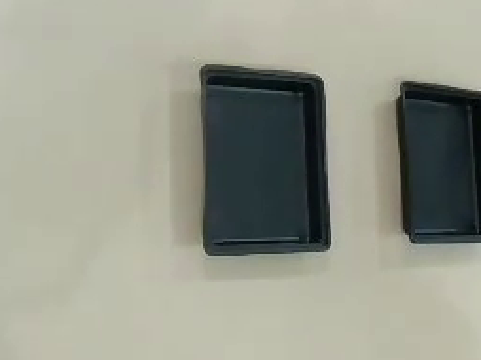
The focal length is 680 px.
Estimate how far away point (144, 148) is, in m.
0.65
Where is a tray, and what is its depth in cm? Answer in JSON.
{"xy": [262, 118], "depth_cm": 71.5}
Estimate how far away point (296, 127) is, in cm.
73.4
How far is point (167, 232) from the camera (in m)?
0.66
